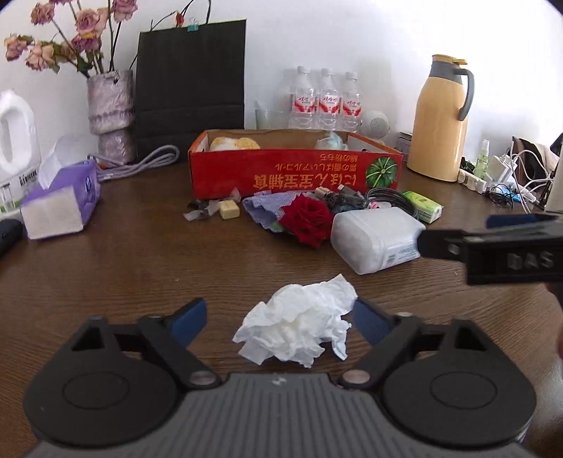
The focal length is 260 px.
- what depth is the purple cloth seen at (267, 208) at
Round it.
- 31 cm
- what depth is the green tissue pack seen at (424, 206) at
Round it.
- 34 cm
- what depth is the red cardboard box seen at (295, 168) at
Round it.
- 37 cm
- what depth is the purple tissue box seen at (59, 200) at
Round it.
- 25 cm
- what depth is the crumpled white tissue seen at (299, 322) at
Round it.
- 14 cm
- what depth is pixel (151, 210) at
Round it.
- 34 cm
